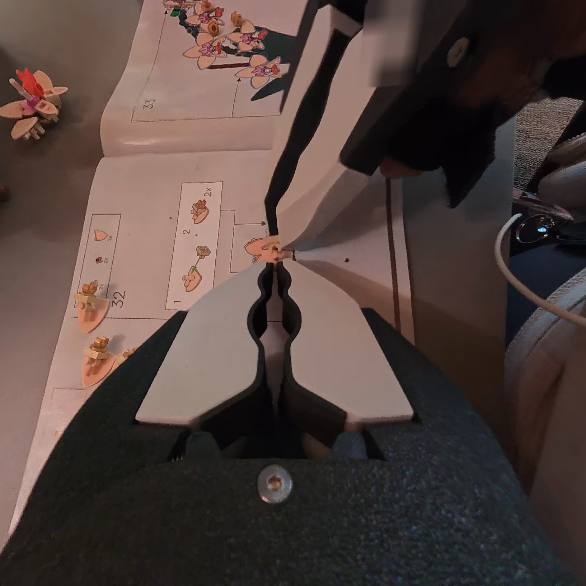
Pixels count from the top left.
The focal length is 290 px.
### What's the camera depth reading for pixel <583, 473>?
113 mm.

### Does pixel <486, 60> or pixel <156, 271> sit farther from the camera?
Pixel <156, 271>.

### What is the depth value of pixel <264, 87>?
174 mm.

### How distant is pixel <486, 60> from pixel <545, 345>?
117 mm.

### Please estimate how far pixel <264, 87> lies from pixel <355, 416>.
191 mm.

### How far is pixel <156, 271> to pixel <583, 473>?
197 mm.

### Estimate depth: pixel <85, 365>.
137 mm.

